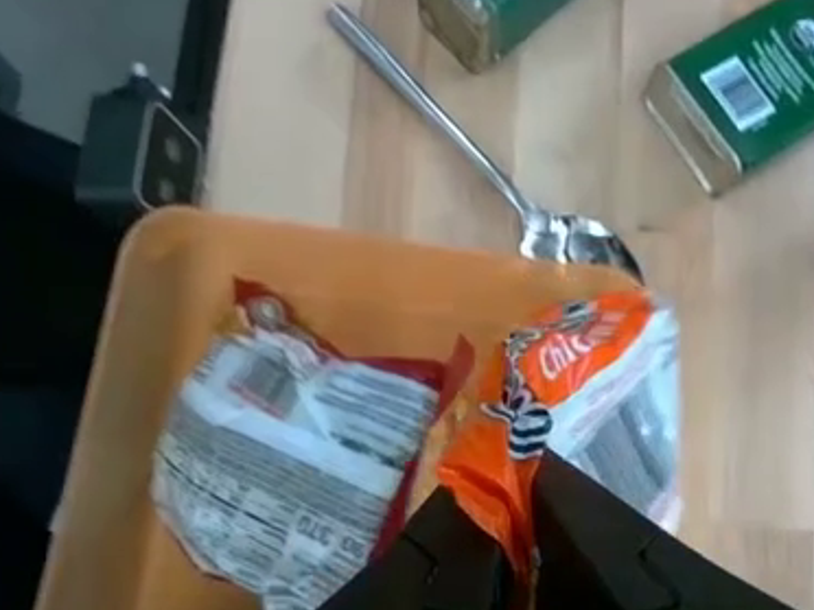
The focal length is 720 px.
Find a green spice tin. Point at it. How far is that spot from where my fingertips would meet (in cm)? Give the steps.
Where the fingertips would meet: at (524, 482), depth ≈ 10.9 cm
Green spice tin: at (786, 73), depth ≈ 29.2 cm
Forward = object depth − fingertip depth = 29.2 − 10.9 = 18.3 cm
Right of the fingertips ≈ 12.6 cm
Down from the fingertips ≈ -13.7 cm
Total distance = √(forward² + right² + down²) = √(18.3² + 12.6² + (-13.7)²) = 26.1 cm
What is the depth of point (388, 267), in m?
0.267
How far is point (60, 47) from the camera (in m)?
1.182
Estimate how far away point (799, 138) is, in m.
0.291
